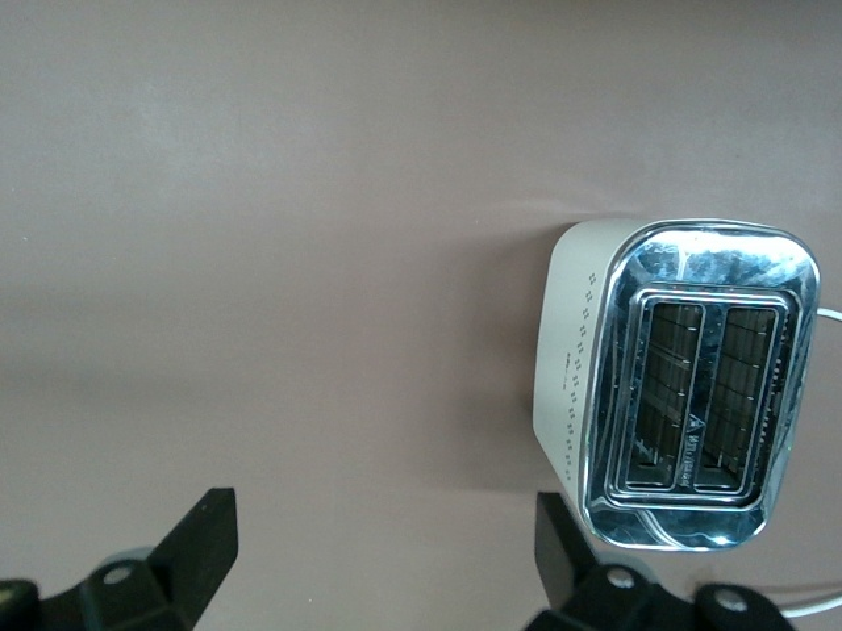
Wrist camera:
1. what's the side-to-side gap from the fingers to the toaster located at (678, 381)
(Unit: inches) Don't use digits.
Eight inches to the right.
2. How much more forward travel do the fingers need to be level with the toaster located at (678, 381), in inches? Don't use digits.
Eight inches.
